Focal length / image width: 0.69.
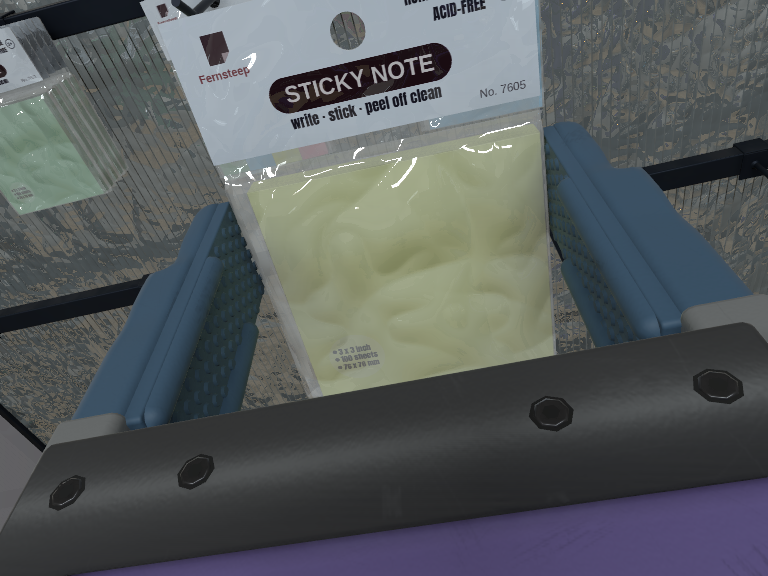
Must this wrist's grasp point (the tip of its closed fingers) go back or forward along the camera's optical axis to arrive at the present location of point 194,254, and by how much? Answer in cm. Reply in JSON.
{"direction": "back", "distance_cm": 2.3}

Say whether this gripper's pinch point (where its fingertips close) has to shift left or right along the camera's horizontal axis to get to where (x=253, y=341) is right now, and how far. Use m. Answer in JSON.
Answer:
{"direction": "left", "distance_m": 0.035}

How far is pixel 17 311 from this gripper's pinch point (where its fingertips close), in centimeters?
55.1

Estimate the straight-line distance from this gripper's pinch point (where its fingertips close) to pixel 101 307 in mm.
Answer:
490

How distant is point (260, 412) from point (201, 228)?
80mm

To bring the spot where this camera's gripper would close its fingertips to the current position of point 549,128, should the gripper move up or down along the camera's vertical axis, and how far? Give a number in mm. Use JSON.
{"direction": "up", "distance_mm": 18}

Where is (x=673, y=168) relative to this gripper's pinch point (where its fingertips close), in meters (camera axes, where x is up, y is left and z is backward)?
(0.080, -0.246, -0.308)

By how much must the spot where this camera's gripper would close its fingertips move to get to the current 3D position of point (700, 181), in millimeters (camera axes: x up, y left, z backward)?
(70, -273, -315)

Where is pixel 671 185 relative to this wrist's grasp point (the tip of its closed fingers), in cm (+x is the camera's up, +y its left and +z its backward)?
(6.7, -24.9, -31.7)

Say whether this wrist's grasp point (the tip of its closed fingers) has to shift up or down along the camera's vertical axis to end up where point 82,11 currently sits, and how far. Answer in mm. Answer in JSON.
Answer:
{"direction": "up", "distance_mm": 171}

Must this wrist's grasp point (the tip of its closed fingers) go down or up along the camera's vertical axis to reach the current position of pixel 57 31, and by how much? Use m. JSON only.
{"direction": "up", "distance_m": 0.161}

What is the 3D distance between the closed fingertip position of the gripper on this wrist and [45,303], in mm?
529

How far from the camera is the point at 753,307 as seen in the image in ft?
0.247

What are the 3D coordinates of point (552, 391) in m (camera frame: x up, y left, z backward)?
(-0.012, -0.020, -0.063)

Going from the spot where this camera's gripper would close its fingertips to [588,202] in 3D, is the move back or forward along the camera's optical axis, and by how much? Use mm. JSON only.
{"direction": "back", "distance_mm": 45}

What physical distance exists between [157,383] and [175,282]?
0.099 feet

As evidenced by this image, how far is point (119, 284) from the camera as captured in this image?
54.2 centimetres

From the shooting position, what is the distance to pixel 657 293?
8.4 centimetres

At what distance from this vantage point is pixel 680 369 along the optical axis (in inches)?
2.39
